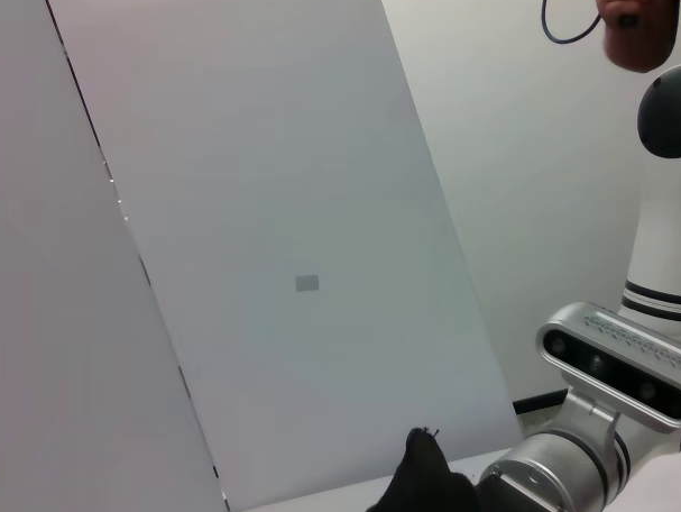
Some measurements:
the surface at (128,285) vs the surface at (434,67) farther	the surface at (434,67)
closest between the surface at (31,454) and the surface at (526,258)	the surface at (31,454)
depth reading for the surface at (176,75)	33.7 in
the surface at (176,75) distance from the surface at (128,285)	10.6 in
